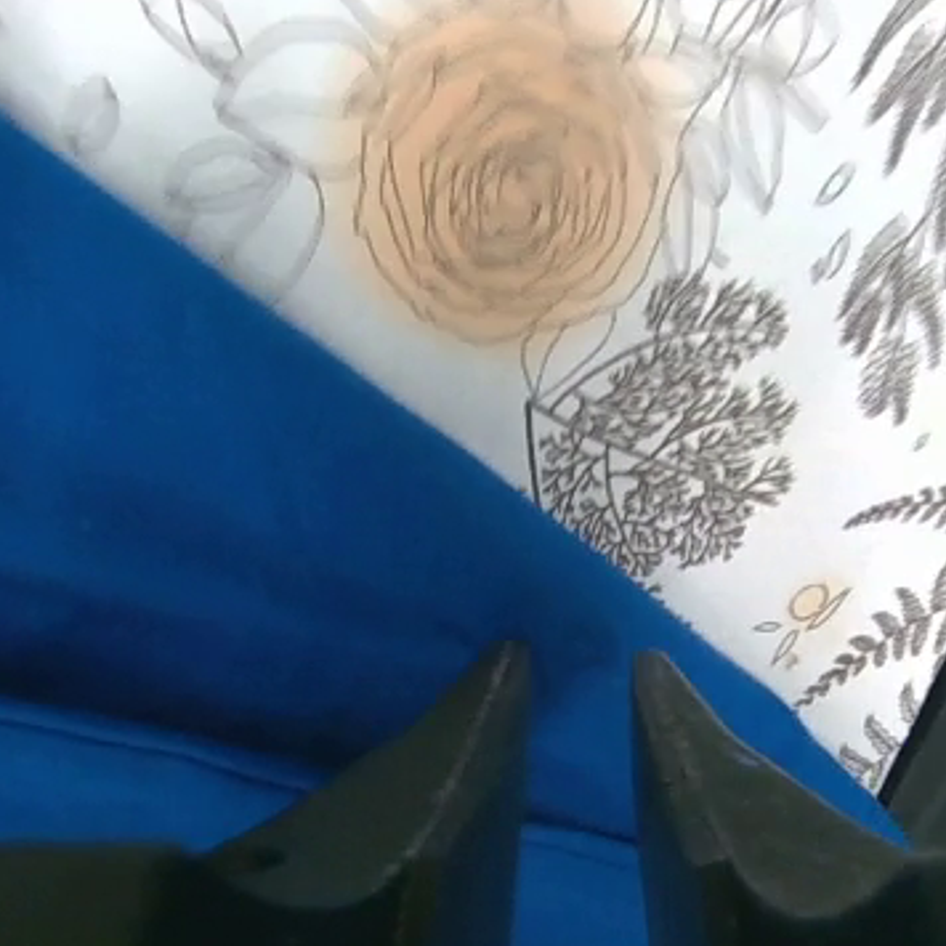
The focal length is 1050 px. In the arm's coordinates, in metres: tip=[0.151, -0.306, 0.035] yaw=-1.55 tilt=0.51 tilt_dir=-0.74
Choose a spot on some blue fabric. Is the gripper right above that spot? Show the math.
Blue fabric: at (78, 500)
Where the gripper would land: (563, 650)
Offset right in the image ≈ -0.059 m
Offset up in the image ≈ 0.034 m
Image right, in the arm's axes = (cos(yaw), sin(yaw)) = (cos(-1.55), sin(-1.55)) = (0.021, -1.000)
Image up, in the arm's axes = (-sin(yaw), cos(yaw)) = (1.000, 0.021)
Move = offset right · image right + offset up · image up = -0.059 · (0.021, -1.000) + 0.034 · (1.000, 0.021) = (0.033, 0.060) m
Goal = tip + move = (0.151, -0.306) + (0.033, 0.060) = (0.184, -0.246) m
Distance to move = √(0.033² + 0.060²) = 0.068 m
Lined up (within 0.02 m)? 0.068 ≥ 0.02, so no
